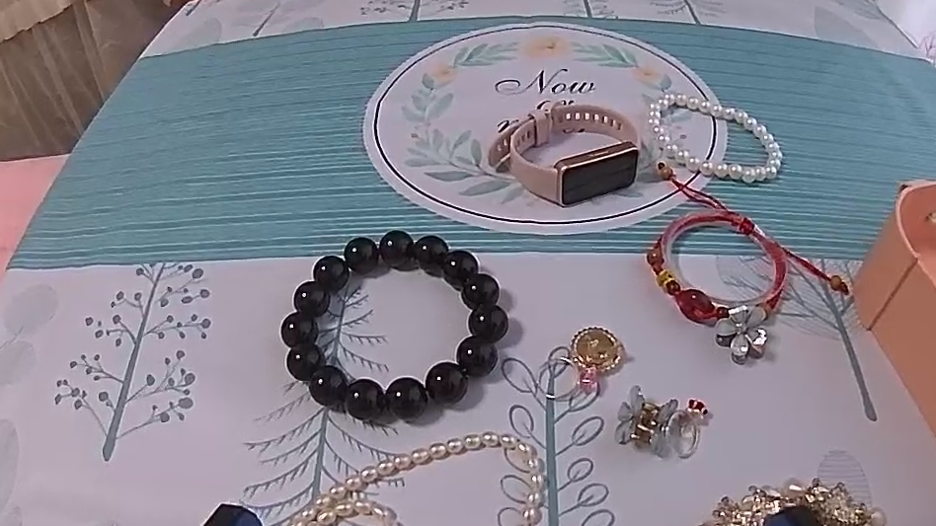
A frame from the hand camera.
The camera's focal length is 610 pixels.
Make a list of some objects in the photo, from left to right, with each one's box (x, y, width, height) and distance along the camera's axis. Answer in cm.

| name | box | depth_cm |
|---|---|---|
| black bead bracelet | [281, 230, 228, 192] | 21.5 |
| pink smartwatch | [489, 103, 151, 103] | 26.8 |
| red string bracelet | [646, 163, 203, 162] | 23.5 |

